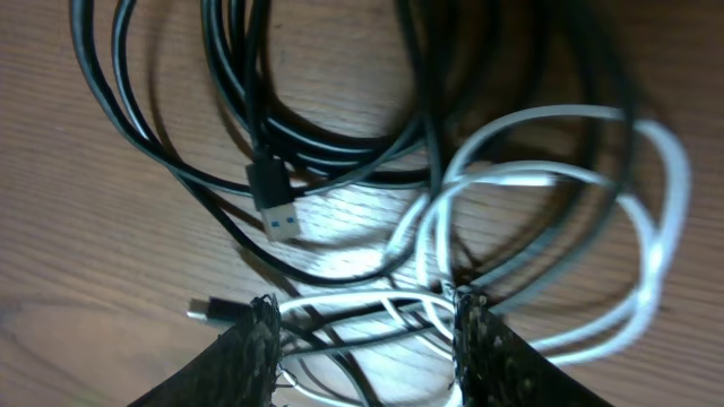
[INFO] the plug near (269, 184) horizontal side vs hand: left
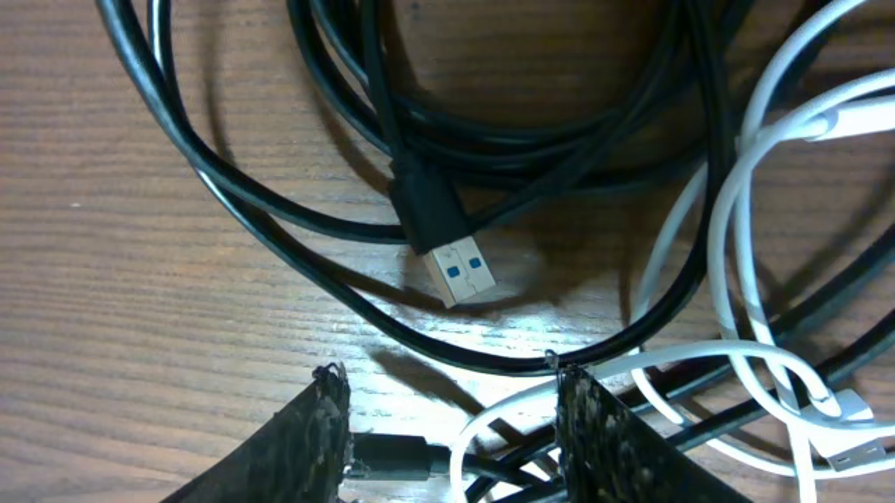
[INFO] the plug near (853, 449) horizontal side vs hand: right
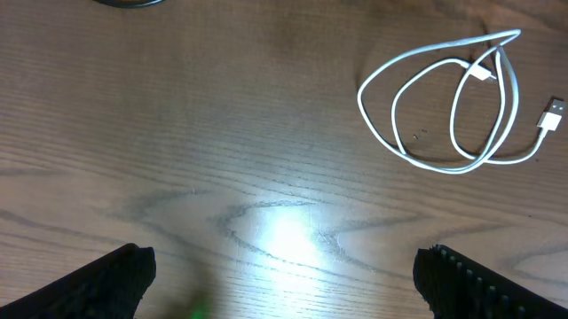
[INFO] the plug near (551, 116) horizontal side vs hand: right
